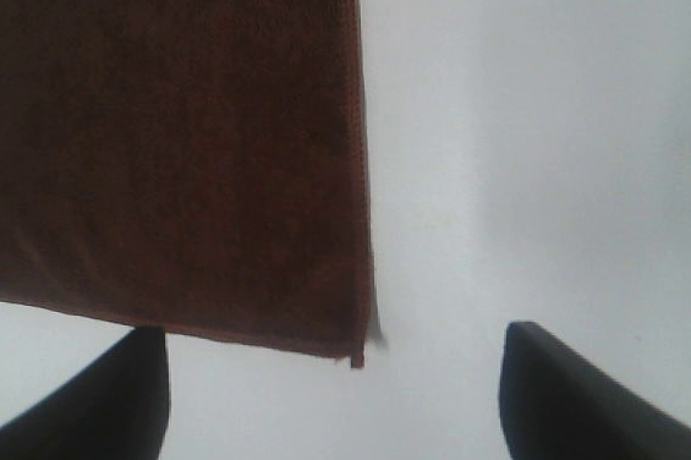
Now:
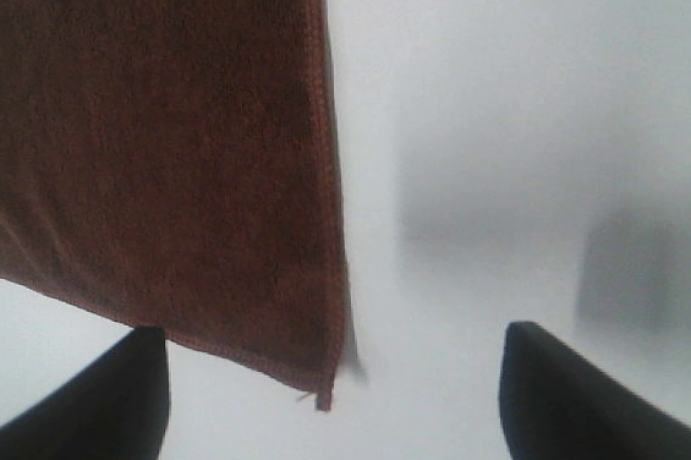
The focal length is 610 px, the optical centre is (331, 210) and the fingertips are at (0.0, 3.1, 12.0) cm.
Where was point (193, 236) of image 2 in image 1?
[234, 243]
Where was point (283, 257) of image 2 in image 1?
[318, 251]
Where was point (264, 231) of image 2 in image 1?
[302, 232]
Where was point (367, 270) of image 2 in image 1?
[390, 256]
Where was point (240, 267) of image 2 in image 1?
[277, 264]
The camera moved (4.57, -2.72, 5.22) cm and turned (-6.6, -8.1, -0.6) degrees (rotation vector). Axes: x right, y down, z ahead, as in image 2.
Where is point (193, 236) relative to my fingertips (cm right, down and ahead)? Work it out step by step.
In image 1: (234, 243)
Lens distortion: small
With the camera's turn undone = (234, 243) rotated by (6.6, 8.1, 0.6) degrees = (321, 172)
Shift in x = 321 - 193 = 128 px
Pixels from centre = 321 - 331 = -10 px
Depth = (focal length · move right - pixels from centre · move ahead) / shift = (610 · 4.57 - (-10) · 5.22) / 128 = (2787.7 - (-52.2)) / 128 = 2839.9 / 128 = 22.2 cm
Right of the camera = (x - centre x) · depth / focal length = (193 - 331) · 22.2 / 610 = -5.0 cm
Down from the camera = (y - centre y) · depth / focal length = (236 - 210) · 22.2 / 610 = 0.9 cm
From the fingertips = (right, down, depth) - fingertips = (-5.0, 0.9, 22.2) - (0.0, 3.1, 12.0) = (-5.0, -2.2, 10.2) cm
Between the fingers? no
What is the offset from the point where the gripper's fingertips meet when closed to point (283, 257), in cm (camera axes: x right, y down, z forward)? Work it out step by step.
In image 1: (318, 251)
Lens distortion: small
With the camera's turn undone = (318, 251) rotated by (6.6, 8.1, 0.6) degrees = (405, 181)
Shift in x = 405 - 283 = 122 px
Pixels from centre = 405 - 331 = 74 px
Depth = (focal length · move right - pixels from centre · move ahead) / shift = (610 · 4.57 - 74 · 5.22) / 122 = (2787.7 - 386.28) / 122 = 2401.42 / 122 = 19.7 cm
Right of the camera = (x - centre x) · depth / focal length = (283 - 331) · 19.7 / 610 = -1.6 cm
Down from the camera = (y - centre y) · depth / focal length = (257 - 210) · 19.7 / 610 = 1.5 cm
From the fingertips = (right, down, depth) - fingertips = (-1.6, 1.5, 19.7) - (0.0, 3.1, 12.0) = (-1.6, -1.6, 7.7) cm
Between the fingers? no
